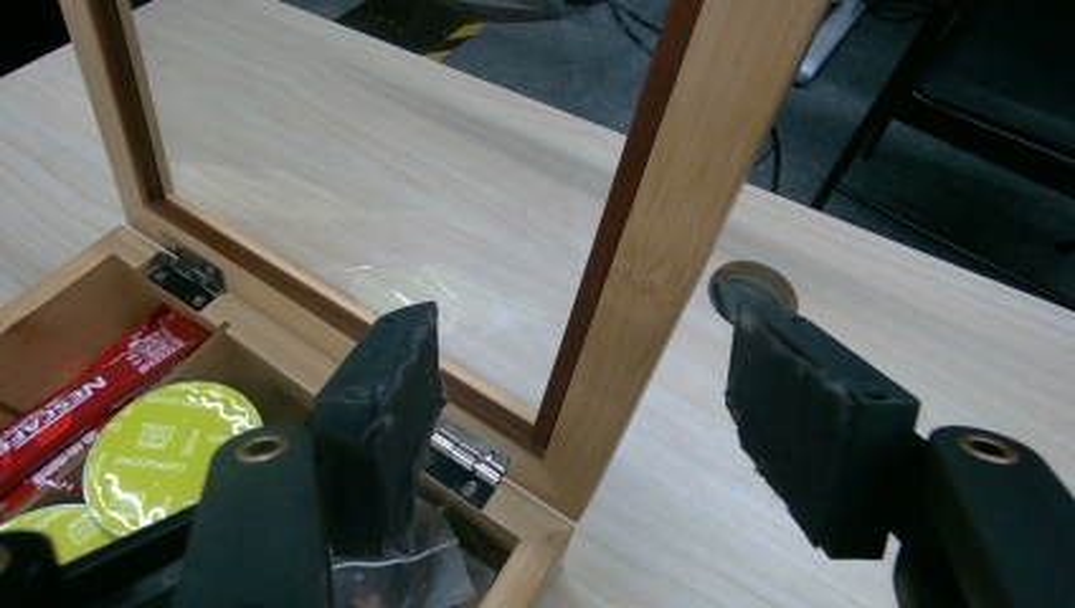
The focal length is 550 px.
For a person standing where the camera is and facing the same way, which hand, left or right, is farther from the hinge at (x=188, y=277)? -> right
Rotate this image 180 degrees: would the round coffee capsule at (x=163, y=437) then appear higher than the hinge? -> yes
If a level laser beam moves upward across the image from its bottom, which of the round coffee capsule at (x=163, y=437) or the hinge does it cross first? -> the round coffee capsule
